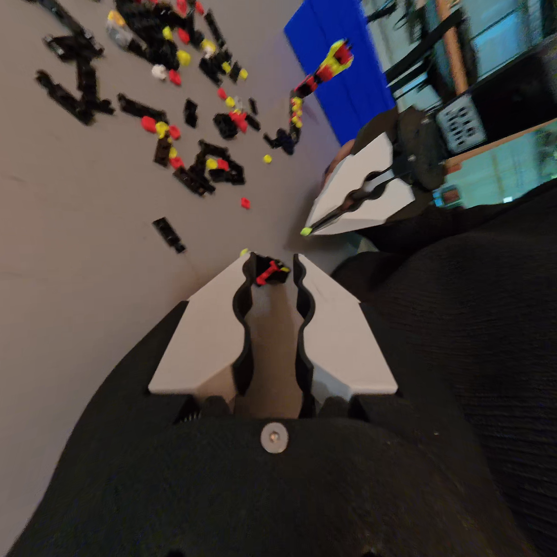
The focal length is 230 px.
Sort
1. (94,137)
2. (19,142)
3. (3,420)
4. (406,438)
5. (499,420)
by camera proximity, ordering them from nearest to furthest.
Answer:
(406,438) < (3,420) < (19,142) < (94,137) < (499,420)

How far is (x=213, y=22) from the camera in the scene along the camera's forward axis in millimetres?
219

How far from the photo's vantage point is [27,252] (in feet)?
0.302

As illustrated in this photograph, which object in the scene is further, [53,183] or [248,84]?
[248,84]

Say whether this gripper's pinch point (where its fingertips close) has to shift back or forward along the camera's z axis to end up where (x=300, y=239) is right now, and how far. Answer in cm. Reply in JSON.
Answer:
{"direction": "forward", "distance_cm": 11.3}

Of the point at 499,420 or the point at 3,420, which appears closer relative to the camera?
the point at 3,420

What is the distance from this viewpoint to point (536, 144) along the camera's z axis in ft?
14.693

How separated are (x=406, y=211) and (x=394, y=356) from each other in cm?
16.9

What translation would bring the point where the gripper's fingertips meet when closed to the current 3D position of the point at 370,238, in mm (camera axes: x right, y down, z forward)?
(153, -53, 237)

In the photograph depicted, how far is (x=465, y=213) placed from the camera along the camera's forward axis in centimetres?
34.8

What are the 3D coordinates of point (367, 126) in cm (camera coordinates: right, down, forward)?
(7.0, -12.0, 18.5)

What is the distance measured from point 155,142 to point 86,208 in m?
0.067

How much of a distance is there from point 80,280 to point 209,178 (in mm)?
114

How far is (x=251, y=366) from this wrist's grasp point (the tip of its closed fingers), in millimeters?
82

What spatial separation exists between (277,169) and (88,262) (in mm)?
211

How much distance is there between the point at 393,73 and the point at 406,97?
4455 mm

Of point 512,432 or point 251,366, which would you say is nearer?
point 251,366

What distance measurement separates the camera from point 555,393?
5.41 inches

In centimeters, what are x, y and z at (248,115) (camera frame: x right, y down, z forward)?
(-2.9, -16.2, 23.2)

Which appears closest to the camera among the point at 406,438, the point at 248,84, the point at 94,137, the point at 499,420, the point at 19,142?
the point at 406,438

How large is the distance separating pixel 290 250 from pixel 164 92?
0.158 m

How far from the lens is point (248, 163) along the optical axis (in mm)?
221

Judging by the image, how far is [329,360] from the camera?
0.071 m

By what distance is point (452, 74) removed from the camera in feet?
4.119

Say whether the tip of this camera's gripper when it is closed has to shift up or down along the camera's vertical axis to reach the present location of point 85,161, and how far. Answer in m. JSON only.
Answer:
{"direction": "up", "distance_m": 0.043}

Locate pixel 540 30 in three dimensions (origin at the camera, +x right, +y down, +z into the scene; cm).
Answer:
(410.7, -388.8, 367.0)

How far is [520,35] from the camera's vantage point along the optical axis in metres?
4.048
